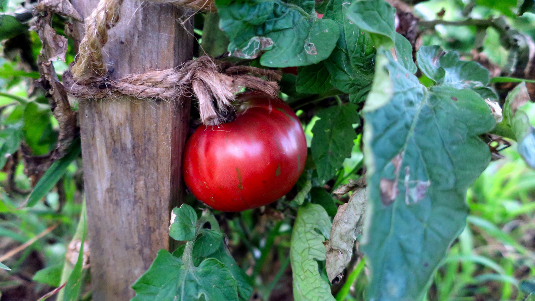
Q: Width of the large green leaf @ column 333, row 138 please. In cm, please. Roughly is fine.
A: I'd estimate 3 centimeters.
Q: What's the depth to the twine wrapped around stake @ column 182, row 85, in cm? Roughly is fine.
A: Roughly 21 centimeters.
Q: How wide should I open the fingers to get around the blade of grass @ column 53, row 174, in cm? Roughly is fine.
A: Around 1 centimeter across.
Q: What's nearer the camera in this picture, the large green leaf @ column 333, row 138 or the ripe red tomato?
A: The ripe red tomato is nearer the lens.
Q: How long would the ripe red tomato be if I held it up to a ruler, in cm? Roughly is fine.
A: 8 centimeters, roughly.
